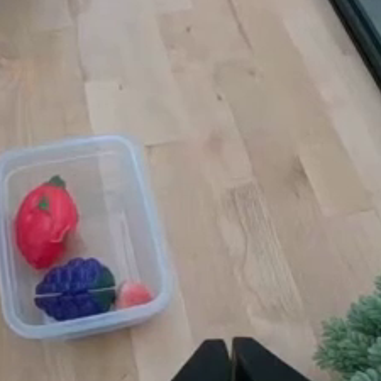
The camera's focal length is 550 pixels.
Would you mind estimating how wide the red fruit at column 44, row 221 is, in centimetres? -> 4.6 centimetres
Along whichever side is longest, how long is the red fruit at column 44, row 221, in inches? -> 2.8 inches
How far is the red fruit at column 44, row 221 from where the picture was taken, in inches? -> 16.8 inches
